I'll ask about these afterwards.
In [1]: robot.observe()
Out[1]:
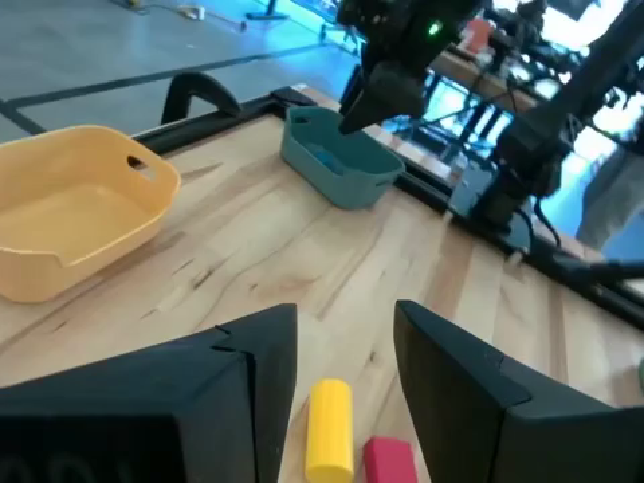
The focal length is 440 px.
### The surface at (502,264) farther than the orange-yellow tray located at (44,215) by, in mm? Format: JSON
{"answer_mm": 248}

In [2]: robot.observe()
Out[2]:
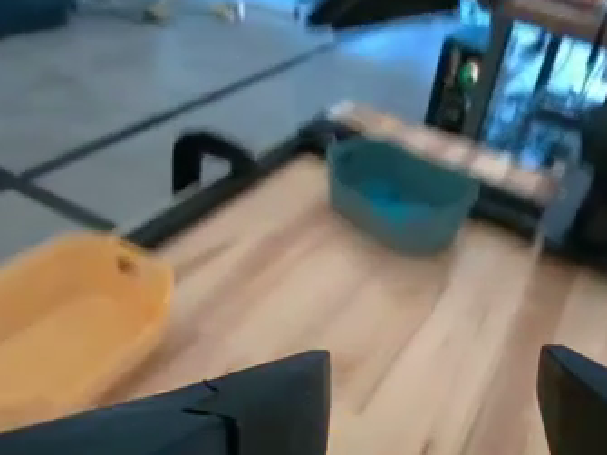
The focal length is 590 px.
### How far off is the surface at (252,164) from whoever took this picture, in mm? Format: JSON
{"answer_mm": 659}

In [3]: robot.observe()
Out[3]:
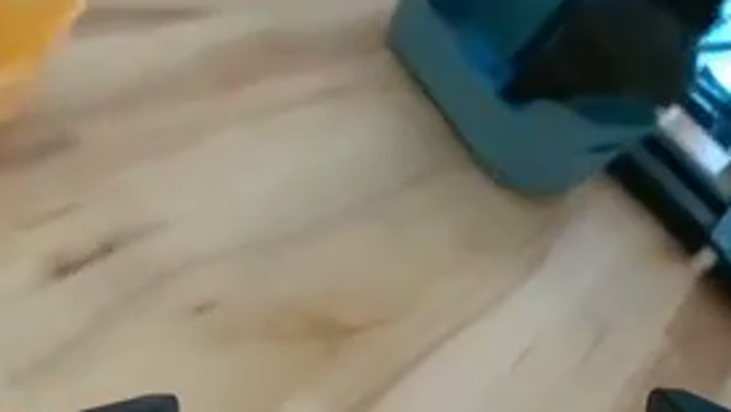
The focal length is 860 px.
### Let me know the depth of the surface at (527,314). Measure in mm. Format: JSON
{"answer_mm": 401}

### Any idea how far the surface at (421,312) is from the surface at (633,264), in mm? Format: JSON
{"answer_mm": 180}

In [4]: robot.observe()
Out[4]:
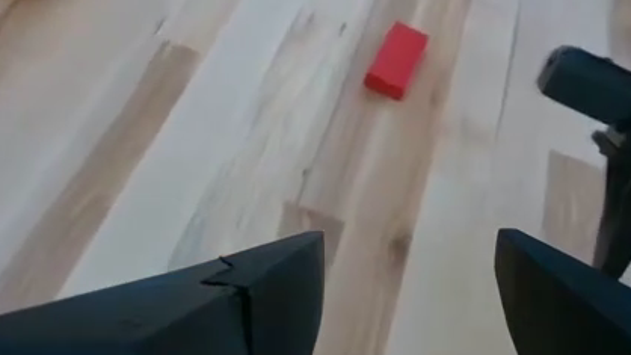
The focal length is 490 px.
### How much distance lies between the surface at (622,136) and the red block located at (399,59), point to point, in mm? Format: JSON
{"answer_mm": 203}

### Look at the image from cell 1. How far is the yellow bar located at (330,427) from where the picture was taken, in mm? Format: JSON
{"answer_mm": 274}

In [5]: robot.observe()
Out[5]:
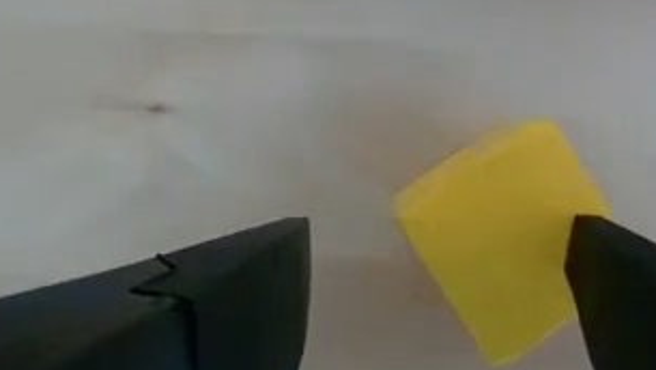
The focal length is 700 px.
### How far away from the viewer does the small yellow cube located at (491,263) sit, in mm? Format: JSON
{"answer_mm": 116}

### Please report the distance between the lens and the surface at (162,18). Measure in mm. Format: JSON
{"answer_mm": 137}

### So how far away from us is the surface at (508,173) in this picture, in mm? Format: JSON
{"answer_mm": 115}

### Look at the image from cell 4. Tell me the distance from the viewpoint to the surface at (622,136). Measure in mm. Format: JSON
{"answer_mm": 176}

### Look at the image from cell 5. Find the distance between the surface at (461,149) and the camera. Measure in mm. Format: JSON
{"answer_mm": 135}

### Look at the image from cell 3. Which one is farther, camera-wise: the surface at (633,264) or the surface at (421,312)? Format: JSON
{"answer": "surface at (633,264)"}

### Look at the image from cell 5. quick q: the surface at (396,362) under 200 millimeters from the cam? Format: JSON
{"answer": true}

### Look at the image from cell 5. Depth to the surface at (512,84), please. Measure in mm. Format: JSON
{"answer_mm": 134}

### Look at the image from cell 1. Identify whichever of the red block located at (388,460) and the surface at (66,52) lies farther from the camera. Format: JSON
{"answer": "surface at (66,52)"}

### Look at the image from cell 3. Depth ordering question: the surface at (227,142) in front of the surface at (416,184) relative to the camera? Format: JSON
{"answer": true}

